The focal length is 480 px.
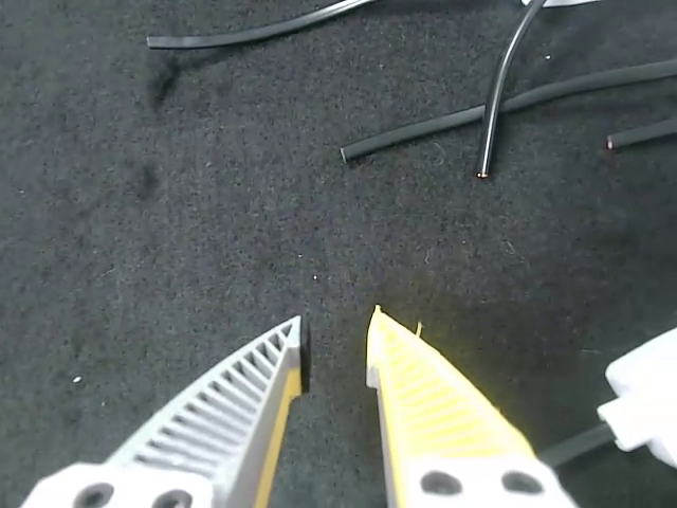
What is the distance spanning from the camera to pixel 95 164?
19.1cm

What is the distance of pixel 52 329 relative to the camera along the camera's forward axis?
6.95 inches

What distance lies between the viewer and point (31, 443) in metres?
0.167

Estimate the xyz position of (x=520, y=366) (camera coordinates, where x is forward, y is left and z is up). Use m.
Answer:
(0.144, -0.058, -0.035)

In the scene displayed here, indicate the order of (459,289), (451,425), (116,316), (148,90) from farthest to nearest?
1. (148,90)
2. (116,316)
3. (459,289)
4. (451,425)

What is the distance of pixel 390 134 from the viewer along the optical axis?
16.9cm

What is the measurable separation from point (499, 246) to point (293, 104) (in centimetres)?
9.0

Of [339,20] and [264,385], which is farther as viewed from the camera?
[339,20]

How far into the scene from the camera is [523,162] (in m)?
0.159

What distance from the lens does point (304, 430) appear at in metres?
0.151

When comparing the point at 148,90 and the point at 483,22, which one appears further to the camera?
the point at 148,90

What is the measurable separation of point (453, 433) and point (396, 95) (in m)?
0.123

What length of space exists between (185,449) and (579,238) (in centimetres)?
12.8

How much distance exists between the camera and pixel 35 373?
174 mm

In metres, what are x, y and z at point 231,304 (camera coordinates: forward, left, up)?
(0.166, 0.033, -0.019)

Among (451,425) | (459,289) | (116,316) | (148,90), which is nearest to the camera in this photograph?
(451,425)

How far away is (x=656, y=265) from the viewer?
143 millimetres

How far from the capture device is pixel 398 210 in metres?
0.163

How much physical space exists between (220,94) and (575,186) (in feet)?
0.433

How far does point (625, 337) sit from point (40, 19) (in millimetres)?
264

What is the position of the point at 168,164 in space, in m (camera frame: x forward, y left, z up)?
(0.185, 0.061, 0.032)

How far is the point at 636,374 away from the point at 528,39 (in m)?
0.115

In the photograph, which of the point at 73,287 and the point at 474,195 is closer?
the point at 474,195
